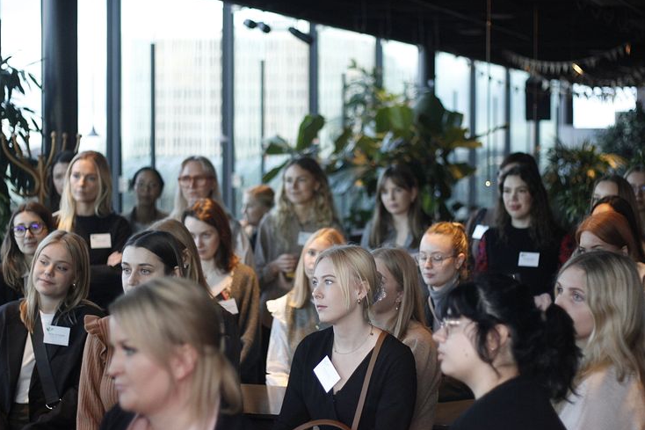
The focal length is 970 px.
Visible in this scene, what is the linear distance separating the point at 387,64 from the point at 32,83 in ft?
26.8

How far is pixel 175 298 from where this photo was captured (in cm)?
235

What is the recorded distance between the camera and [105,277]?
18.1 feet

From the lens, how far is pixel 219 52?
34.0 feet

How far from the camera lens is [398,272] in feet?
14.0

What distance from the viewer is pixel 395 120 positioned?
32.6 ft

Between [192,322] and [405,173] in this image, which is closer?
[192,322]

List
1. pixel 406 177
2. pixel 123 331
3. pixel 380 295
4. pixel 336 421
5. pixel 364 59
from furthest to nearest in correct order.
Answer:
pixel 364 59 → pixel 406 177 → pixel 380 295 → pixel 336 421 → pixel 123 331

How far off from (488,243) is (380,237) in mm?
791

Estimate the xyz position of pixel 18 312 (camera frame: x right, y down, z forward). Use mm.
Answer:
(-1389, 445, 4439)

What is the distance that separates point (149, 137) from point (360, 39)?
14.8ft

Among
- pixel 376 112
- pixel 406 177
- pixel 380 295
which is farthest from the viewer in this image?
pixel 376 112

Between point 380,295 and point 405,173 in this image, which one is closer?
point 380,295

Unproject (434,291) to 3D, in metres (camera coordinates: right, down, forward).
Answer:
(0.58, 0.40, 5.06)

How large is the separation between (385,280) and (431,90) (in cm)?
721

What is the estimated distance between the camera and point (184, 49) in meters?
9.79

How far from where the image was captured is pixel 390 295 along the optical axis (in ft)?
14.0

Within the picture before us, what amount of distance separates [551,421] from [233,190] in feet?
28.3

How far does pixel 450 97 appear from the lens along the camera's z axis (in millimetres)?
16887

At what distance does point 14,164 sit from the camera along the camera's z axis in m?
6.27

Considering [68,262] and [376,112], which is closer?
[68,262]

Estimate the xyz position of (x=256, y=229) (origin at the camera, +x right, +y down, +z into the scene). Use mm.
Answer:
(-545, 123, 7993)

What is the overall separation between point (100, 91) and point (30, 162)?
247cm
